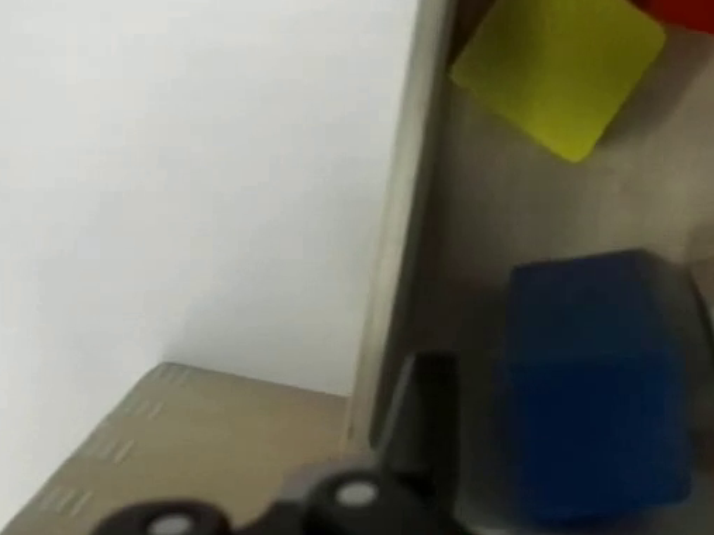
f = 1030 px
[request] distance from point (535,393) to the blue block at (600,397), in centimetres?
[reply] 1
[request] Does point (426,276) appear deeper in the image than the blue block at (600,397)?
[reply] yes
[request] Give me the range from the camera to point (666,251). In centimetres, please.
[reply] 22
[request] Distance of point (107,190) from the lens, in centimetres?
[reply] 24
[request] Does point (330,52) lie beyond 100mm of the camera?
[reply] yes
